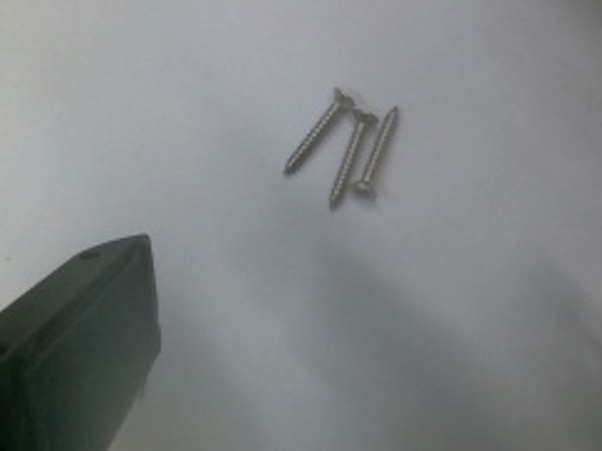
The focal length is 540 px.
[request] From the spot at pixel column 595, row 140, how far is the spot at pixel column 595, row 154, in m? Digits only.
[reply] 0.004
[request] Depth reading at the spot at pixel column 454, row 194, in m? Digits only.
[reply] 0.127
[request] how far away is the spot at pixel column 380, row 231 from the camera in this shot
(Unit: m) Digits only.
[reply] 0.129
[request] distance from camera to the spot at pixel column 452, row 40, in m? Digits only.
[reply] 0.136
